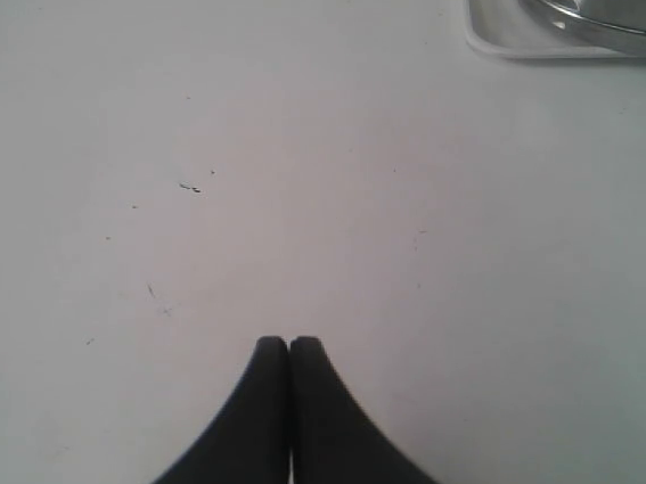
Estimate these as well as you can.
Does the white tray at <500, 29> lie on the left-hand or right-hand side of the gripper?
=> Right.
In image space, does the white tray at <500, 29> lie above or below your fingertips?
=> Above.
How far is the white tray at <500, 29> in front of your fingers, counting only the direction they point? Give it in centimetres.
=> About 30.9 cm.
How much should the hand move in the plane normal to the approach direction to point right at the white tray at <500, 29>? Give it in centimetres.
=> 14.9 cm to the right / 6.4 cm up.
